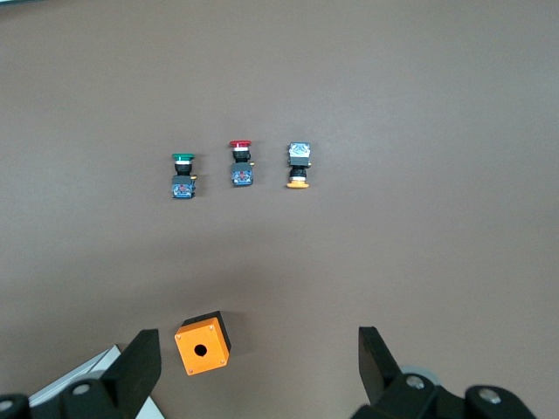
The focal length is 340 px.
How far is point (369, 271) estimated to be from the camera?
63.2cm

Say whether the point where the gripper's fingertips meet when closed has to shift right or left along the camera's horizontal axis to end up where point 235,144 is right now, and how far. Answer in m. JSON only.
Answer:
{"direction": "left", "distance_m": 0.069}

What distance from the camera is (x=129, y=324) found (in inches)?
25.19

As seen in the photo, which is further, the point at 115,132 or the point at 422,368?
the point at 422,368

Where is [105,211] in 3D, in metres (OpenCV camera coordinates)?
(-0.324, 0.001, 0.619)

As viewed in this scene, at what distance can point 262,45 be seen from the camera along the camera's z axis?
590 mm

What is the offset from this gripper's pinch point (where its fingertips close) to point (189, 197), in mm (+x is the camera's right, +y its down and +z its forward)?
(-151, -83, 429)

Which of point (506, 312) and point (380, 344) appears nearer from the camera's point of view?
point (380, 344)

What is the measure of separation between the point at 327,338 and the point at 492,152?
46.0cm

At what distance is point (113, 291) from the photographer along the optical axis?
0.634 metres

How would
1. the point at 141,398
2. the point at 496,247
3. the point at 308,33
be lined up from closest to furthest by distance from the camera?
the point at 141,398
the point at 308,33
the point at 496,247

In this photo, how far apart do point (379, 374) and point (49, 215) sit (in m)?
0.685

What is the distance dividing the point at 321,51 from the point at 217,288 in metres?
0.468

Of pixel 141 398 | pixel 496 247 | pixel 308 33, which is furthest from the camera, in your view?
pixel 496 247

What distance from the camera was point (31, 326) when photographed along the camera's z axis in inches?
25.17

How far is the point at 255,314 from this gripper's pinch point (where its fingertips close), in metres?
0.496

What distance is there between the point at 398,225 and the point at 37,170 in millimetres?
669

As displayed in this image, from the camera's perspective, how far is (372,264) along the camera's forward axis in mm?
630

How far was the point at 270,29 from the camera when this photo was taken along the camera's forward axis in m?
0.587

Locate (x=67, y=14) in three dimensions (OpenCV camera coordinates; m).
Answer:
(-0.373, -0.343, 0.585)

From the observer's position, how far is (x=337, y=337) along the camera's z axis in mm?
644

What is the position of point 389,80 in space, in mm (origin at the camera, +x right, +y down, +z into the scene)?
(191, -231, 596)

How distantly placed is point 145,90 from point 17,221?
34.0 cm

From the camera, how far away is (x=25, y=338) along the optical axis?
64.1 centimetres

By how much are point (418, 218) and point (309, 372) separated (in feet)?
1.180

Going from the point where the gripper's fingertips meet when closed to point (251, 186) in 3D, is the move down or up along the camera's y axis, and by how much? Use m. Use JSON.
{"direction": "up", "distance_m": 0.104}

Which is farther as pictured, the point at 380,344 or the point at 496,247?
the point at 496,247
